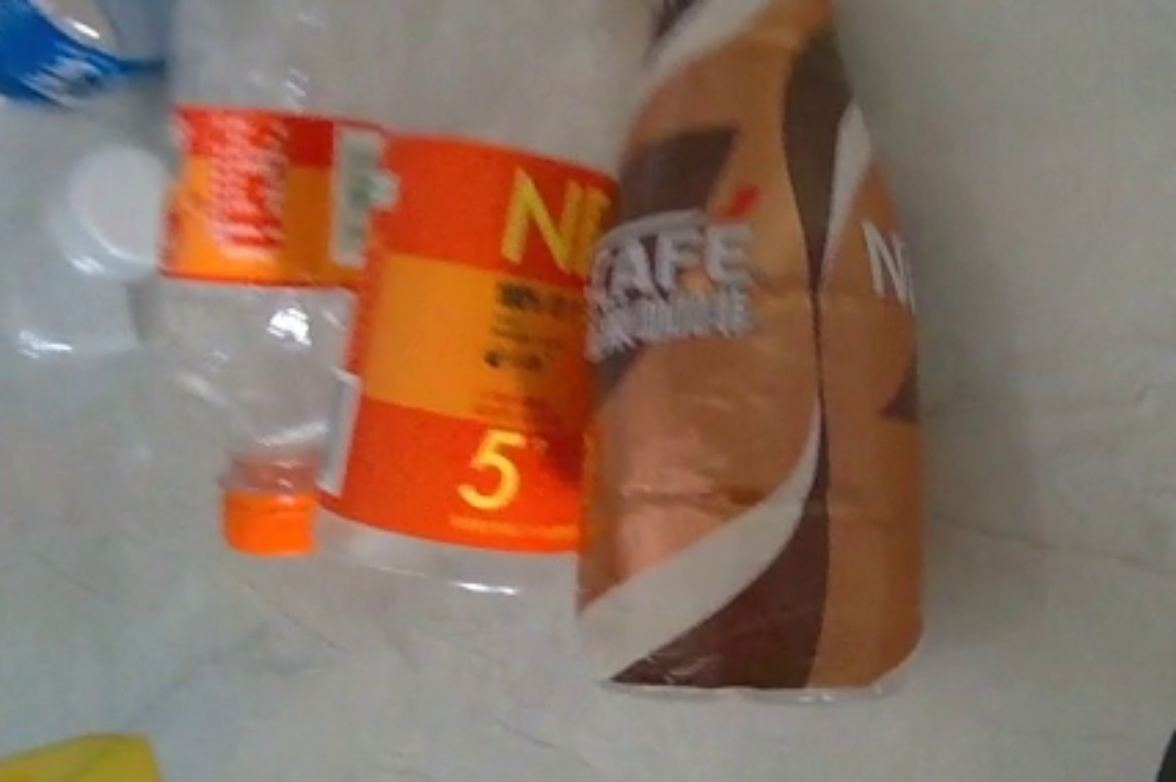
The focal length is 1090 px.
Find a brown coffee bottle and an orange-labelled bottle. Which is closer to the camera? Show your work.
Brown coffee bottle: at (753, 323), depth ≈ 16.7 cm
Orange-labelled bottle: at (466, 362), depth ≈ 20.1 cm
Comparison: 16.7 < 20.1
Closer: brown coffee bottle
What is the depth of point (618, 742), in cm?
24.6
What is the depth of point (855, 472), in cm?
16.7
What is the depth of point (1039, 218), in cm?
19.5
